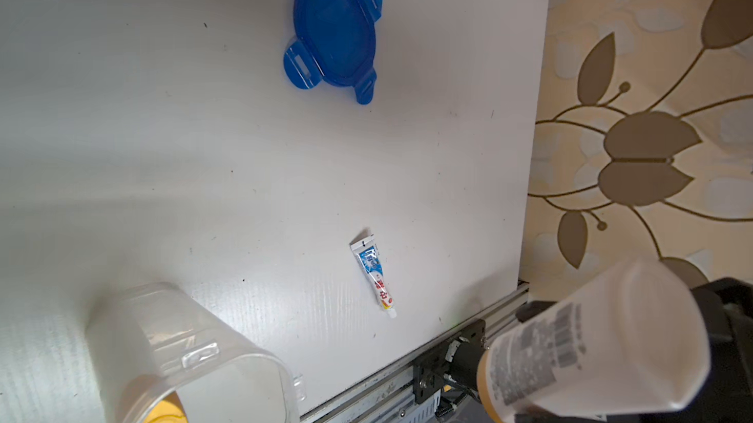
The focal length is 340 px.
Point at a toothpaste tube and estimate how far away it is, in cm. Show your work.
Pixel: (367, 253)
Edge pixels: (361, 239), (381, 306)
Apparent size = √((381 − 361)² + (306 − 239)²) = 70 px
Actual size ≈ 8.3 cm
Distance = focal length × actual size / apparent size = 340 × 8.3 / 70 = 40.3 cm
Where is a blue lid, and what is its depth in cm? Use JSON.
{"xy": [336, 6], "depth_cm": 29.7}
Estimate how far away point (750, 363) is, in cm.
14.0
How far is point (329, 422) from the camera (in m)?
0.389
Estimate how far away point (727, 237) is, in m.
0.538
